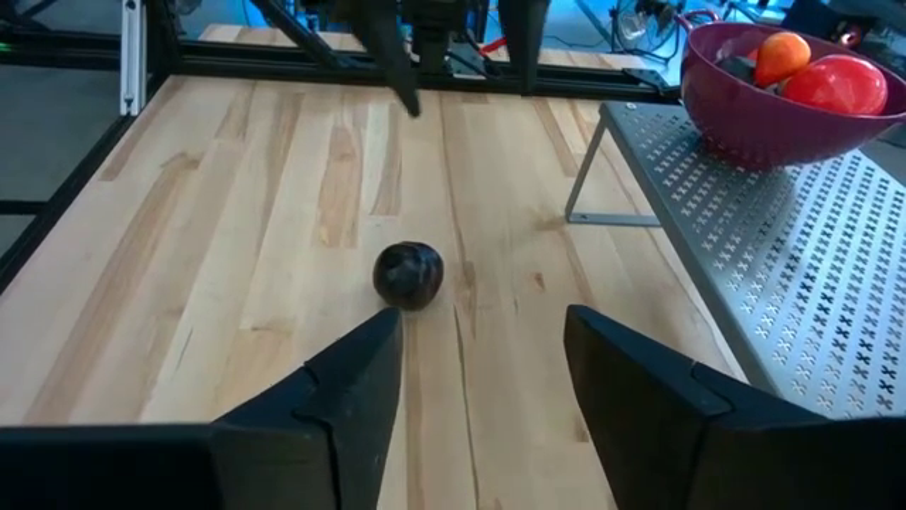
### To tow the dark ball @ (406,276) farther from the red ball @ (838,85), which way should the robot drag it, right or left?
left

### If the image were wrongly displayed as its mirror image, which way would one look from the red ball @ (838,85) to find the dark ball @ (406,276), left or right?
right

